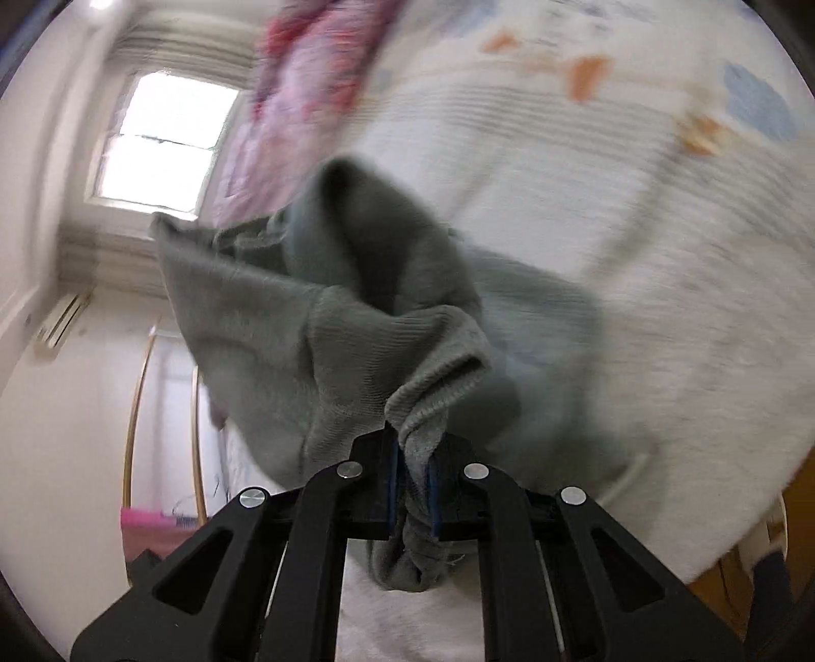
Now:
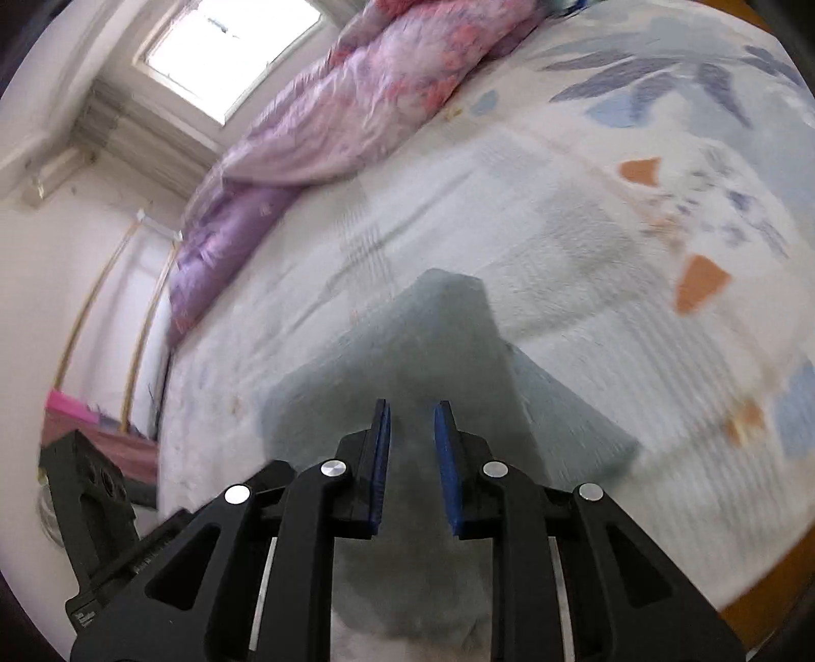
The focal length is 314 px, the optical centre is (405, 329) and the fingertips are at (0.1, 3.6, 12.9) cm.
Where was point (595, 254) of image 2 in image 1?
[491, 114]
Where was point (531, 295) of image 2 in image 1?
[456, 175]
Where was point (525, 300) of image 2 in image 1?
[454, 181]
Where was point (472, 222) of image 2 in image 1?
[399, 160]
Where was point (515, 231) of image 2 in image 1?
[429, 142]
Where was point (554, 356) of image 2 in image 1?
[494, 202]
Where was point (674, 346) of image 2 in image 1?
[589, 126]
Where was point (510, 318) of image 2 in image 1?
[448, 200]
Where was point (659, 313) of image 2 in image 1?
[563, 115]
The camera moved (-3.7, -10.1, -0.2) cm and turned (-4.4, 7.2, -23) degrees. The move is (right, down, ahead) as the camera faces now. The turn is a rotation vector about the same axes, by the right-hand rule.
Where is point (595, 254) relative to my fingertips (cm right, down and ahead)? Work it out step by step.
In image 1: (491, 114)
Lens distortion: too large to triangulate
Estimated depth ≈ 21.8 cm
Right of the camera ≈ 15.6 cm
Down from the camera ≈ -6.2 cm
From the fingertips = (right, down, depth) - fingertips = (15.6, -6.2, 21.8) - (0.1, 3.6, 12.9) = (15.5, -9.8, 8.9) cm
If I closed now, would that point be between the fingertips? no
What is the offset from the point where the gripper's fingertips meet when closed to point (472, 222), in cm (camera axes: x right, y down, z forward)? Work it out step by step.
In image 1: (399, 160)
Lens distortion: too large to triangulate
Estimated depth ≈ 31.6 cm
Right of the camera ≈ 7.2 cm
Down from the camera ≈ -11.5 cm
From the fingertips = (right, down, depth) - fingertips = (7.2, -11.5, 31.6) - (0.1, 3.6, 12.9) = (7.1, -15.1, 18.7) cm
If I closed now, would that point be between the fingertips? no
